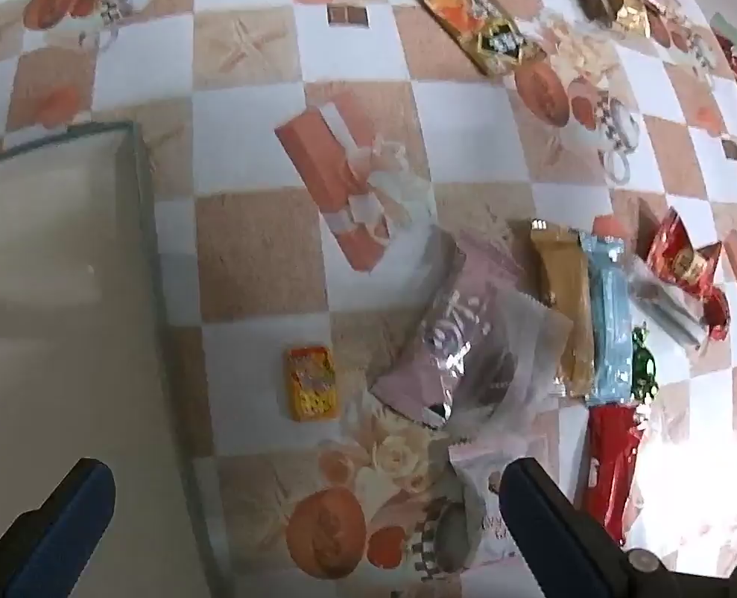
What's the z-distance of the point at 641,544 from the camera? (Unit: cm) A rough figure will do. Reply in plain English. The range from the camera to the point at 641,544 is 23 cm.
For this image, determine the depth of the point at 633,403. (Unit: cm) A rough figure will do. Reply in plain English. The distance from the camera to the point at 633,403 is 24 cm.
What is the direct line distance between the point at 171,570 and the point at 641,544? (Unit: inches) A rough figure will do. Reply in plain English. Going straight from the point at 171,570 to the point at 641,544 covers 11 in.
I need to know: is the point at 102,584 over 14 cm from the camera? Yes.
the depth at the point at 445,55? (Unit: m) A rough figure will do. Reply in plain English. The z-distance from the camera to the point at 445,55 is 0.25 m.
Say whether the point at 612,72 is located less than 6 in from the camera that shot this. No.
